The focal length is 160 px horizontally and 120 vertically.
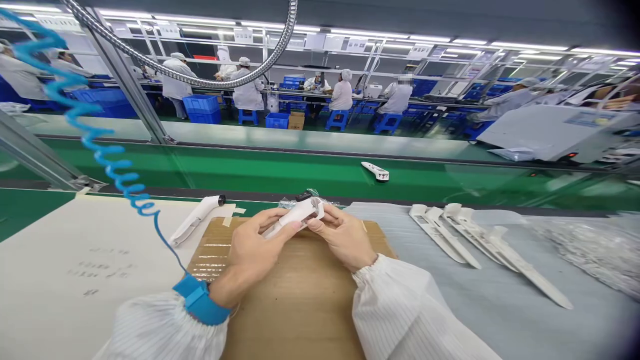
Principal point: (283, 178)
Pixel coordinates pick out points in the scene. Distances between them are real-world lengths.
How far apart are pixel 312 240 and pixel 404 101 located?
4060 mm

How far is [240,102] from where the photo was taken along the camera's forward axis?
9.829 feet

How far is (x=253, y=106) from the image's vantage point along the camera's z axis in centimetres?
303.9

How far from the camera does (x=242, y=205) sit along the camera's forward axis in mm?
376

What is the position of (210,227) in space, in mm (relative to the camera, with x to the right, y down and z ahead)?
(-148, 132, 316)

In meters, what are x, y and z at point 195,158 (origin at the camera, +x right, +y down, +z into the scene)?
(-0.436, -0.128, 0.769)

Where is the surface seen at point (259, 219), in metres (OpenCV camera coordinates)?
(-0.038, 0.084, 0.238)

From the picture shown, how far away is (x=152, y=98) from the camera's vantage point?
4088 mm

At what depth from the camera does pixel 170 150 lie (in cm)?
71.5

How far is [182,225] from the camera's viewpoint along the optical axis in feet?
0.95

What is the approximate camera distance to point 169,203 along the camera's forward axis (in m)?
0.36

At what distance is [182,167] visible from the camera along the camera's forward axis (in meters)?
0.81

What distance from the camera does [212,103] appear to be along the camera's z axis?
3026 mm
